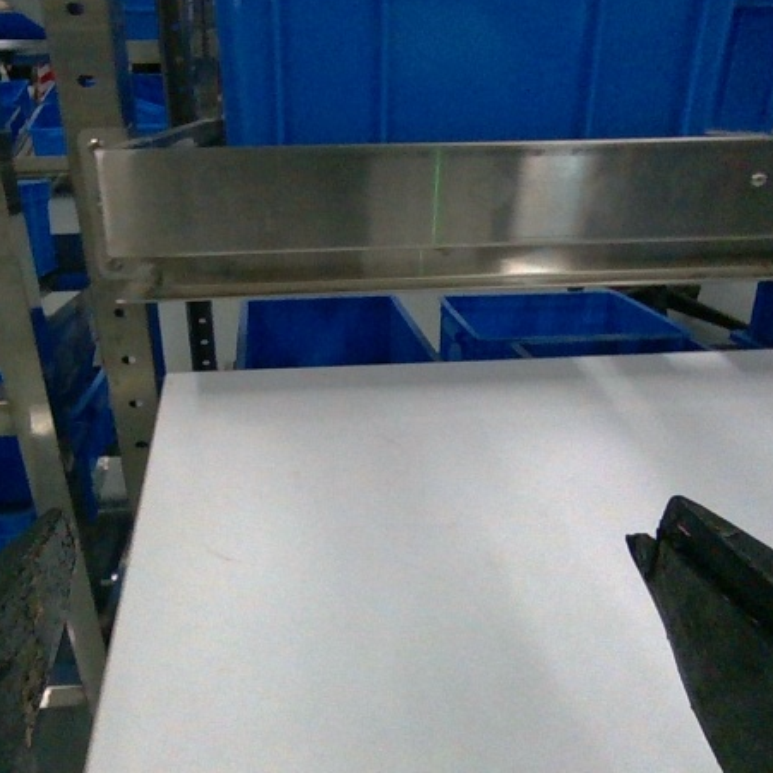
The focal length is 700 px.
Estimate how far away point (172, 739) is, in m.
0.29
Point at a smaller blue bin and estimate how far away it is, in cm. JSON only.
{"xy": [746, 95], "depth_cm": 95.4}
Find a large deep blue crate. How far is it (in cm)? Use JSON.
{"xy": [347, 45], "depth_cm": 42.7}
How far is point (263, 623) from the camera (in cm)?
34.3
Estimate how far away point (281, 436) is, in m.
0.48
